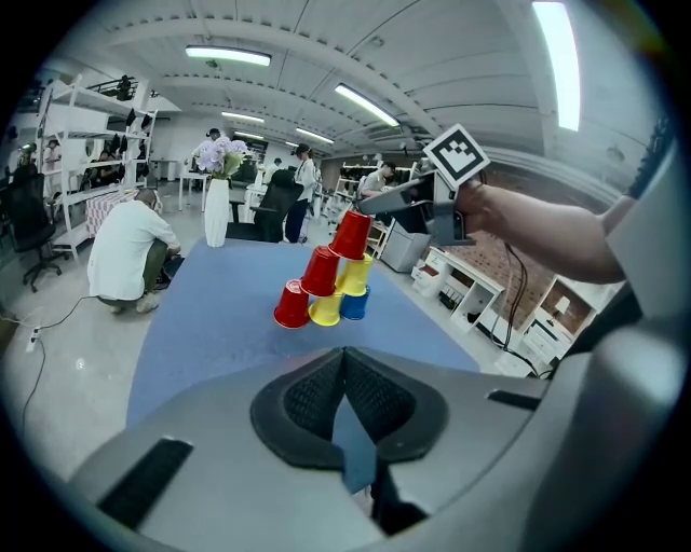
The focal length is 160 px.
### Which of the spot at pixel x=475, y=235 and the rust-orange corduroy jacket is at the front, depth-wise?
not in view

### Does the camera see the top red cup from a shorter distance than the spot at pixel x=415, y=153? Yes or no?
yes

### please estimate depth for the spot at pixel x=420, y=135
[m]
2.52

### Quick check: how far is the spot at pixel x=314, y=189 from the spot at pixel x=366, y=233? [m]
2.44

